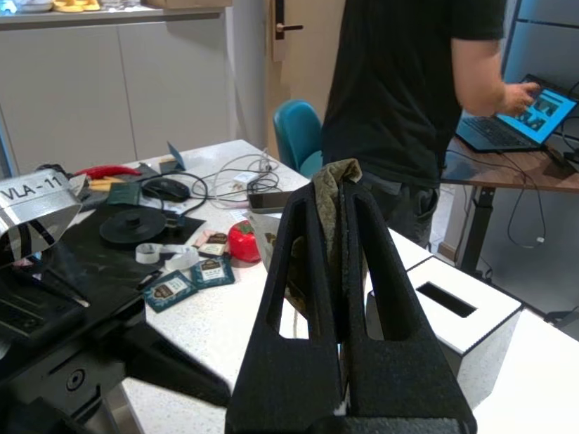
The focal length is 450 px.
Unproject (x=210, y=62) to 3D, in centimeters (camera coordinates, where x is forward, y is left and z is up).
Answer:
(239.4, 42.7, 82.2)

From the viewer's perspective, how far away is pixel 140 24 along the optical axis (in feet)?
6.973

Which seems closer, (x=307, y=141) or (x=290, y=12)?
(x=307, y=141)

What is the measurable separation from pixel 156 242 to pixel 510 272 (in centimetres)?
167.9

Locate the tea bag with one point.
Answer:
[333,191]

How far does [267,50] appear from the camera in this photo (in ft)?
8.505

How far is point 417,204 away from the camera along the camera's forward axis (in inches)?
47.36

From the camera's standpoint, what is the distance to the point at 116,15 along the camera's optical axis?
80.41 inches

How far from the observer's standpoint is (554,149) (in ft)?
5.004

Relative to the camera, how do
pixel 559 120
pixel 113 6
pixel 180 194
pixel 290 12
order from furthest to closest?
pixel 290 12 → pixel 113 6 → pixel 559 120 → pixel 180 194

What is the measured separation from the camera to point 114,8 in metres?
2.115

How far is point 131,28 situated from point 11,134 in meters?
0.725

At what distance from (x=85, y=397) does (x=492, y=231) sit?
2049 millimetres

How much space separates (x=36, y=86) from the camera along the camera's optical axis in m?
1.975

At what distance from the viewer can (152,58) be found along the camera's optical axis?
2216 mm

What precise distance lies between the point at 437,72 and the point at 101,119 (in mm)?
1688

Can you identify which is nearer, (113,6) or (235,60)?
(113,6)

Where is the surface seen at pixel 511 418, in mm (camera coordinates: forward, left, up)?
(583, -289, -263)
